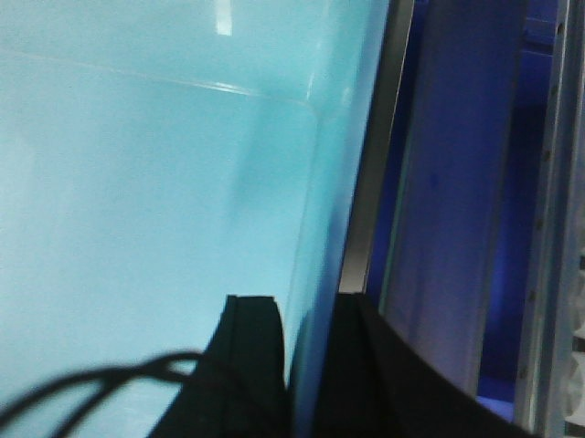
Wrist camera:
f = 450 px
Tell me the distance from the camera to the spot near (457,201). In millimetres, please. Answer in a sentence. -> The range from the camera to the spot near (457,201) is 204 millimeters.
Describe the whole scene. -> A smooth, pale blue-green surface with a rounded edge fills the left side of this close-up view. Dark blue surfaces and greyish strips run along the right. Dark, blurry parts of the gripper show at the bottom.
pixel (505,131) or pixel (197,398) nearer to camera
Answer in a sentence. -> Checking pixel (505,131) against pixel (197,398), the one with less depth is pixel (197,398).
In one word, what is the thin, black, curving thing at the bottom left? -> Cable
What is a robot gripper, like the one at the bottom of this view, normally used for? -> It is used for grasping and moving objects.
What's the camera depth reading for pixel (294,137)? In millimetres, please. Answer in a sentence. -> The camera's distance to pixel (294,137) comes out to 222 millimeters.
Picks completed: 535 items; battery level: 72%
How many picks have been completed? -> 535 items have been picked.
